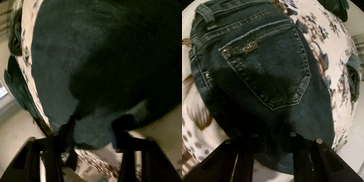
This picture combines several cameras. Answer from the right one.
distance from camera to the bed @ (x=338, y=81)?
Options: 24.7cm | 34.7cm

24.7cm

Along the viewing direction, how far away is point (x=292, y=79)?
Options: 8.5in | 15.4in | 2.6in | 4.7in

4.7in

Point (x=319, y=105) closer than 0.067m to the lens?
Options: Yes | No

No

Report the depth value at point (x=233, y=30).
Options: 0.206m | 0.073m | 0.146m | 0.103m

0.073m

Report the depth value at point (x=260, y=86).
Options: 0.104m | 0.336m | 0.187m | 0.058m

0.104m

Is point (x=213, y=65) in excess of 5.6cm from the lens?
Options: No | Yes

Yes

